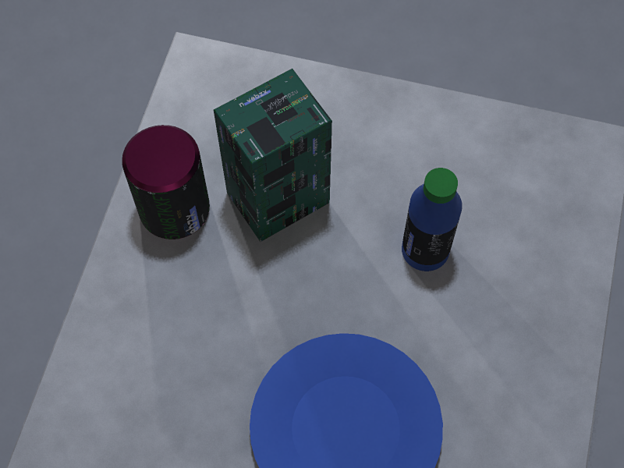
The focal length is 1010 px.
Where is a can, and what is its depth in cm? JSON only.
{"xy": [167, 181], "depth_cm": 94.6}
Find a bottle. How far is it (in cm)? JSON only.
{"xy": [432, 221], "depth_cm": 93.2}
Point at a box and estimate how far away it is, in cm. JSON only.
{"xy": [275, 153], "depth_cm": 90.5}
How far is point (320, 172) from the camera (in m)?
0.99
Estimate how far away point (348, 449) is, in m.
0.94
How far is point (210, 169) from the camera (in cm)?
107.8
